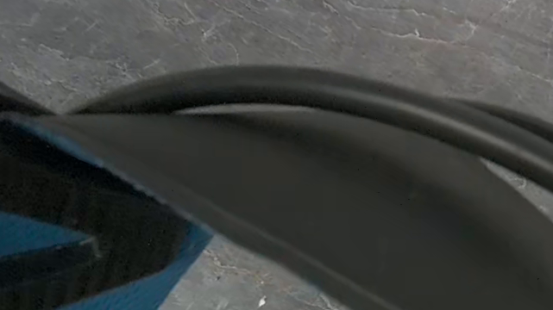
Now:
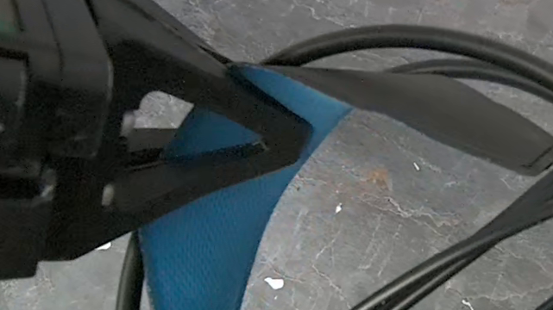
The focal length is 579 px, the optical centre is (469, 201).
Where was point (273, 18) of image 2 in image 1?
hidden
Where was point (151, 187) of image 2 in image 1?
moved
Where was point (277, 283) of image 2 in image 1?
out of view
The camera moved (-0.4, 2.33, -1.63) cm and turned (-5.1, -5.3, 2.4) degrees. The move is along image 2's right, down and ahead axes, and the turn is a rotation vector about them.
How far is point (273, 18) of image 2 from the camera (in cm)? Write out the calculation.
Match in image 1: hidden, so can't triangulate
Depth by eye ≈ 41.2 cm
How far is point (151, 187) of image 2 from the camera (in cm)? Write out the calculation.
Match in image 1: it moved, so can't triangulate
Depth by eye ≈ 17.0 cm
